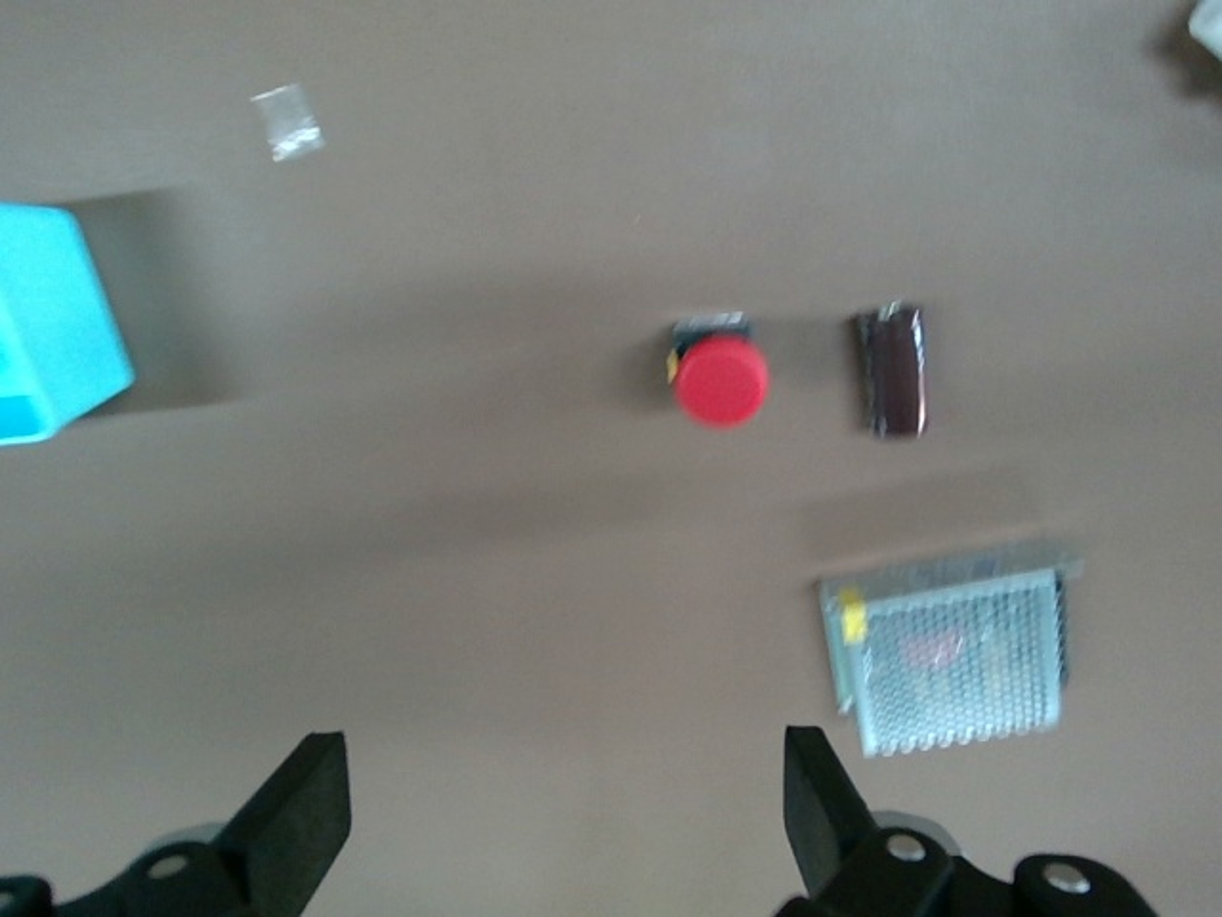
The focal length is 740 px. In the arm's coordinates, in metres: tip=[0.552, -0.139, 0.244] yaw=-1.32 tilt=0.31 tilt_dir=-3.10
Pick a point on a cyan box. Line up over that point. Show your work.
Cyan box: at (48, 323)
Spot straight below the gripper: (626, 405)
Error right in the image ≈ -0.272 m
Error up in the image ≈ 0.057 m
Image right, in the arm's axes = (cos(yaw), sin(yaw)) = (cos(-1.32), sin(-1.32)) = (0.248, -0.969)
Image up, in the arm's axes = (-sin(yaw), cos(yaw)) = (0.969, 0.248)
Move = error right × image right + error up × image up = -0.272 × (0.248, -0.969) + 0.057 × (0.969, 0.248) = (-0.012, 0.278) m
Goal = tip + move = (0.552, -0.139) + (-0.012, 0.278) = (0.540, 0.139) m
Length of the move = √((-0.012)² + 0.278²) = 0.278 m
Lined up before moving (within 0.02 m)? 0.278 ≥ 0.02, so no
